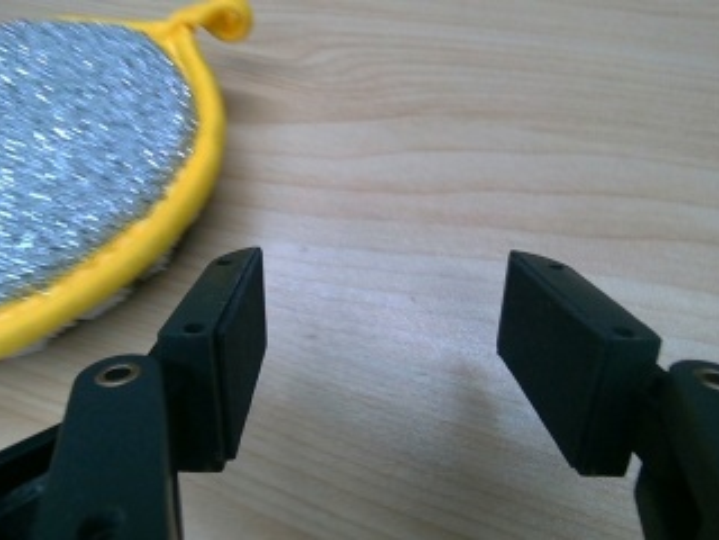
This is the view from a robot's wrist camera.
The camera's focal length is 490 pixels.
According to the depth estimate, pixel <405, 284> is 136 mm from the camera.
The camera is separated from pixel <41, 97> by 132 mm.
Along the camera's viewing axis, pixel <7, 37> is 143 mm out.
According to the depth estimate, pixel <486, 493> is 110 mm from the camera.
